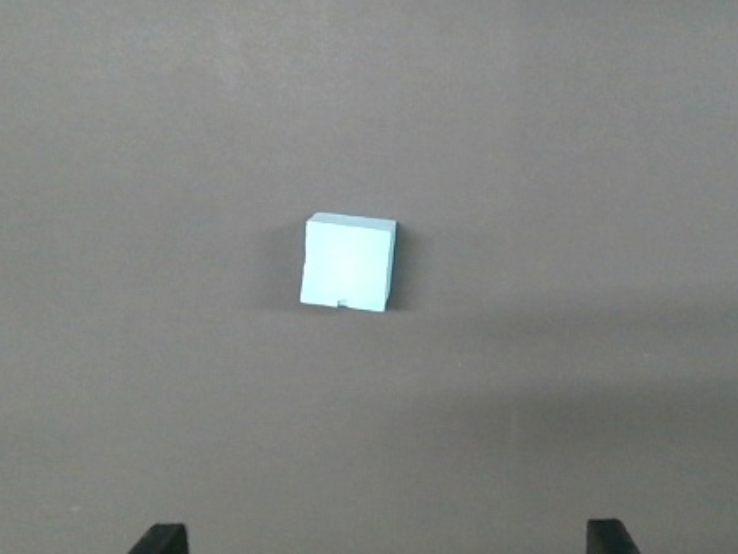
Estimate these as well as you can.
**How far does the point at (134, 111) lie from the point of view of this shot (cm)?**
54.0 cm

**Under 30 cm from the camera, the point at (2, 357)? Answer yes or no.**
No

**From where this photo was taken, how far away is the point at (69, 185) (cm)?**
55.5 cm

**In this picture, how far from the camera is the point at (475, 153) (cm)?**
52.7 cm

